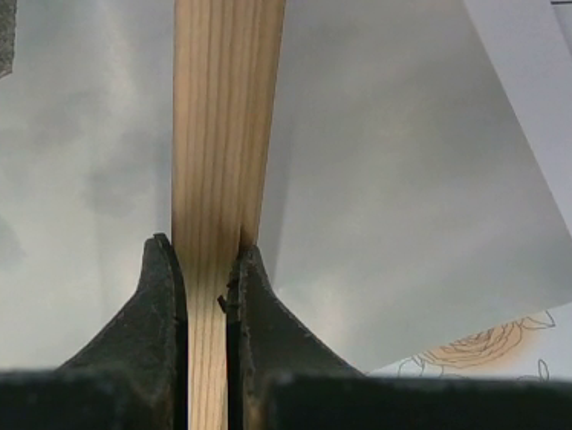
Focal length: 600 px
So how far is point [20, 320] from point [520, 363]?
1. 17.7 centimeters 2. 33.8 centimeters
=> 1
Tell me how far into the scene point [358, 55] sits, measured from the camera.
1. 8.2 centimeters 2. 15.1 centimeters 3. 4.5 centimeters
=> 2
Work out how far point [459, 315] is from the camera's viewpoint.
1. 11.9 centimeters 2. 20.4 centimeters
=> 2
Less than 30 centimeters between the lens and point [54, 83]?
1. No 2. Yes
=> 2
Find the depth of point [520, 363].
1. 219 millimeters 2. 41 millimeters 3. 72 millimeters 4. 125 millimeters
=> 1
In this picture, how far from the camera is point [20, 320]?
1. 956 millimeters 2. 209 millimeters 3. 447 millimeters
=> 2
